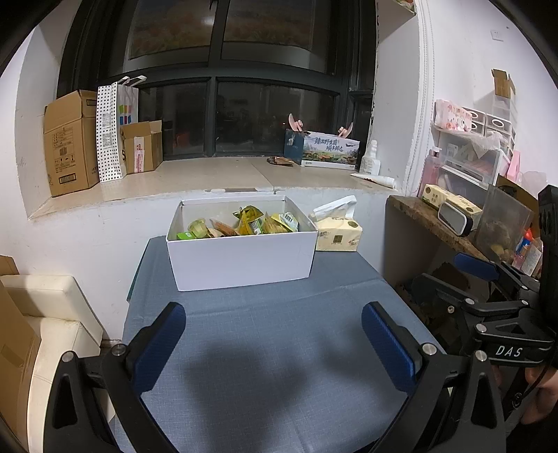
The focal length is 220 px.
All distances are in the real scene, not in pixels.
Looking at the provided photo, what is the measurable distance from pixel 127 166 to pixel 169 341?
35.16 inches

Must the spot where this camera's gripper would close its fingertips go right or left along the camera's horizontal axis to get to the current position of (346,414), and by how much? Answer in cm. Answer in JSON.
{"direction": "right", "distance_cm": 10.0}

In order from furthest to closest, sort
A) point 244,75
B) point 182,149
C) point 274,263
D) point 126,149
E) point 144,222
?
point 182,149
point 244,75
point 126,149
point 144,222
point 274,263

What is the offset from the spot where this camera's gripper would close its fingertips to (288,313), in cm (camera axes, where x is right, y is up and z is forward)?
(2.4, -9.9, 25.0)

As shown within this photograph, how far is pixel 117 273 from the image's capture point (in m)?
0.58

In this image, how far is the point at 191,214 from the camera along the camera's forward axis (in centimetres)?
52.5

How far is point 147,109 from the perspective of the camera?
776mm

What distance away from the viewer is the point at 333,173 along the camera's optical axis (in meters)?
0.86

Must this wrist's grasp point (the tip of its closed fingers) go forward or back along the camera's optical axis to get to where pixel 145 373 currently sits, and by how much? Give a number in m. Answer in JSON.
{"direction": "back", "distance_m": 0.069}

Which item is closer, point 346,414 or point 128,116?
point 346,414

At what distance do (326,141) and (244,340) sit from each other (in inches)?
34.25

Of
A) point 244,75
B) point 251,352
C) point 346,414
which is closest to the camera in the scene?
point 346,414

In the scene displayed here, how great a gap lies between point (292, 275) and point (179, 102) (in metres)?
0.98

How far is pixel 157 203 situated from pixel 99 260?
1.020ft

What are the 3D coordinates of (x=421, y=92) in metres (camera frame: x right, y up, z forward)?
(0.574, 0.583, 0.536)

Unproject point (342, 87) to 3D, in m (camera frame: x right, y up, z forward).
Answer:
(0.380, 0.870, 0.944)

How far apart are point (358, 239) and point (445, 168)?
0.60 meters

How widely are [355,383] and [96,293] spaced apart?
0.87 metres

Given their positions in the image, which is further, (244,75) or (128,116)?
(244,75)

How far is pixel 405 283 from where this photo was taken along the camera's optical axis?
3.667 ft

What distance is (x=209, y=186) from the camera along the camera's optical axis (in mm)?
578

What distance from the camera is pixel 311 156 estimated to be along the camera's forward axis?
89.5 centimetres

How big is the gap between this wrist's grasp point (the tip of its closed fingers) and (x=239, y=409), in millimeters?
216

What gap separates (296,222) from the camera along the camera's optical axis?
0.50m

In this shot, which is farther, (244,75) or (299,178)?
(244,75)

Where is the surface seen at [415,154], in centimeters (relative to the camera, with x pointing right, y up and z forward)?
(56.5, 35.0, 68.0)

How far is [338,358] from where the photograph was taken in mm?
303
